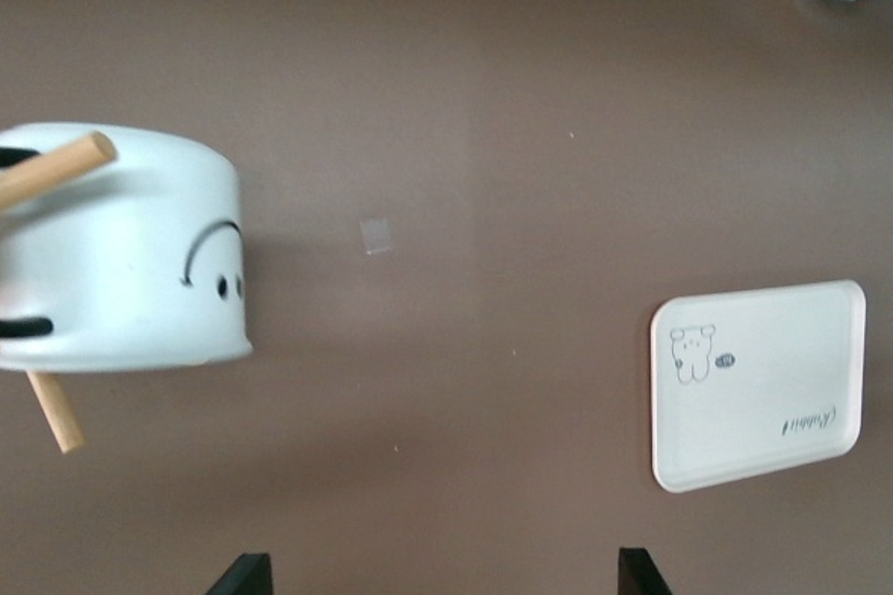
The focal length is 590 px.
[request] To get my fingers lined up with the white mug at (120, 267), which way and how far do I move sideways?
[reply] left: 13.8 centimetres
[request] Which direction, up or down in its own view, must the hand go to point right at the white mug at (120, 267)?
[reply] up
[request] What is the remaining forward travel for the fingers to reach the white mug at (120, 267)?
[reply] roughly 8.0 centimetres
